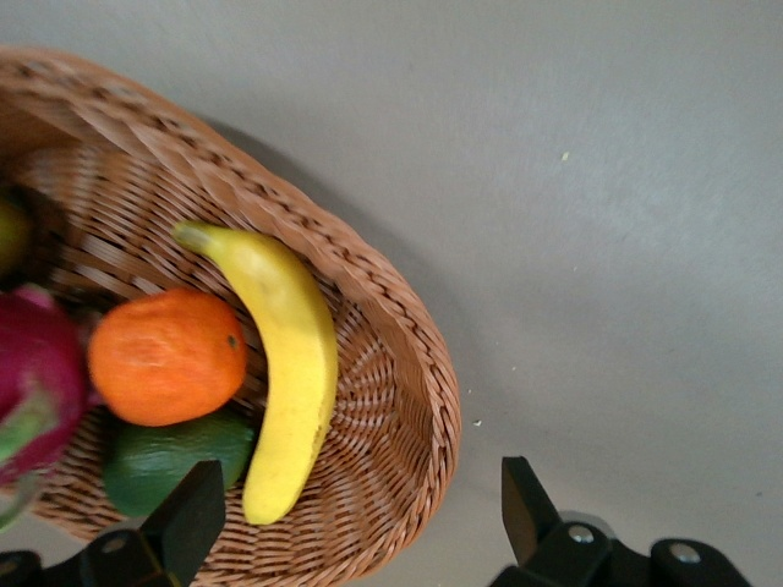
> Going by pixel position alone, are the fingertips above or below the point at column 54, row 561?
In the frame, the fingertips are above the point at column 54, row 561.
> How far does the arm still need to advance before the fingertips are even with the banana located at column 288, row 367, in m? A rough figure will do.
Looks like 0.09 m.
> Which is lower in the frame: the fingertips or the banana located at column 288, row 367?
In the frame, the fingertips appear lower than the banana located at column 288, row 367.
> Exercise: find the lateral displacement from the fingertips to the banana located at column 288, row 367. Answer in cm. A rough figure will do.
It comes to 4 cm to the left.
